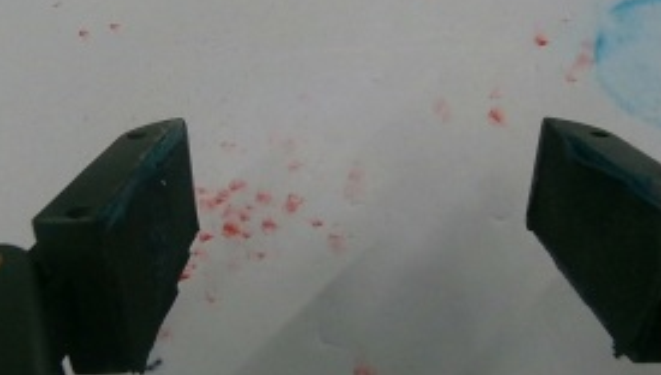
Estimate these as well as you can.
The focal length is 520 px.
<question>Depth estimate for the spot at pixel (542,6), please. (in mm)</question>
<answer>roughly 155 millimetres</answer>
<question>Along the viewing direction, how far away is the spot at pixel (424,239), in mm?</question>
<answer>roughly 128 millimetres</answer>
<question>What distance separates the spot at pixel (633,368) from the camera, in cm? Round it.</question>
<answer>roughly 11 centimetres</answer>
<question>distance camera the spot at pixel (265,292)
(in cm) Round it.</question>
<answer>roughly 13 centimetres</answer>
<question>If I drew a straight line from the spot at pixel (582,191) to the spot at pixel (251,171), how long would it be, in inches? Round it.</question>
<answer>roughly 3 inches</answer>
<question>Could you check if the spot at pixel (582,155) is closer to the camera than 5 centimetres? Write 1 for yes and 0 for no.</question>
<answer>0</answer>
